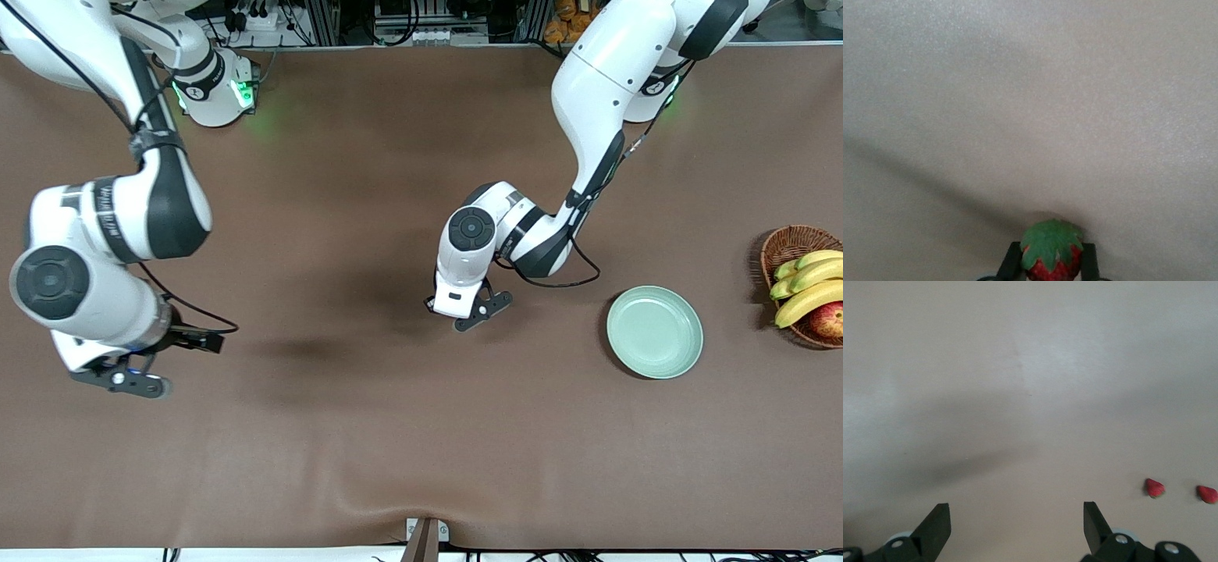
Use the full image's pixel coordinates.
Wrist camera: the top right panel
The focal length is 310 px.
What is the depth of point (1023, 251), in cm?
14.5
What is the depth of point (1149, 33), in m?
0.142
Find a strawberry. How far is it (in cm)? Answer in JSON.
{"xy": [1052, 253], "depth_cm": 13.7}
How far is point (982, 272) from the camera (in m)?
0.156
